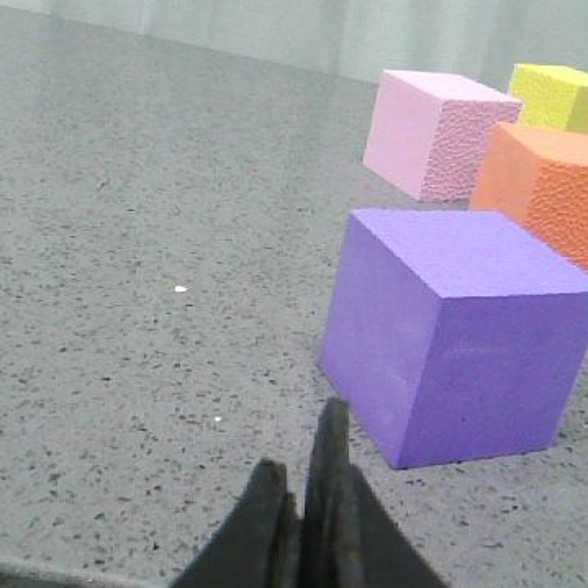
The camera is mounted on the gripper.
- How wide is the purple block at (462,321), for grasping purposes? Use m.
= 0.082
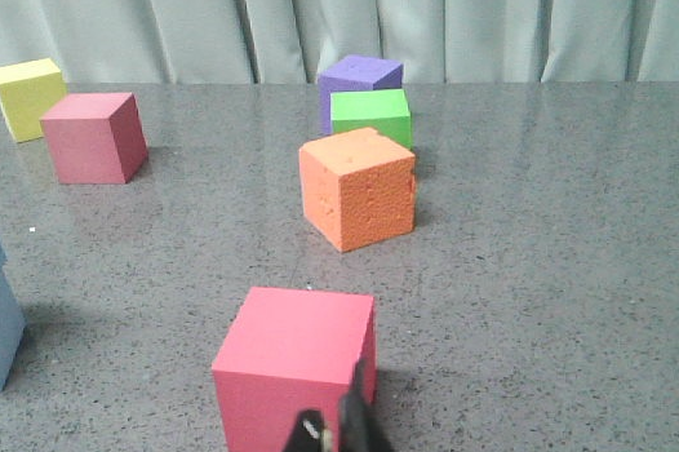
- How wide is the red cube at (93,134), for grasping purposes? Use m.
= 0.083
